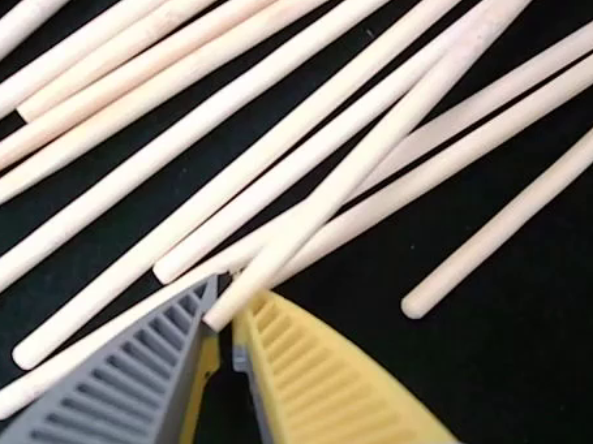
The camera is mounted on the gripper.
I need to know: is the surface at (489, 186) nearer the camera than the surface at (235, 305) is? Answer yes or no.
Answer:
no
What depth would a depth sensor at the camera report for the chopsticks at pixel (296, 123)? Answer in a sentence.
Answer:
The image puts the chopsticks at pixel (296, 123) at a depth of 12.8 centimetres.
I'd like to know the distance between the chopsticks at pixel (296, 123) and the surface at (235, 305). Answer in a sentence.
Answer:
The actual distance between the chopsticks at pixel (296, 123) and the surface at (235, 305) is close to 4.2 centimetres.
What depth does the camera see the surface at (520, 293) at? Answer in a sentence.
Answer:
The surface at (520, 293) appears at a camera distance of 13.7 centimetres.
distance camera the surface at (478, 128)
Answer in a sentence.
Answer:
The surface at (478, 128) lies at roughly 13.3 centimetres from the camera.
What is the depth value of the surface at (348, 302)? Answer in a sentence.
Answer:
Along the camera's viewing axis, the surface at (348, 302) is 13.3 centimetres out.
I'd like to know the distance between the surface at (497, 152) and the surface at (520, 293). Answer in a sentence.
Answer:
The surface at (497, 152) and the surface at (520, 293) are 3.2 centimetres apart.
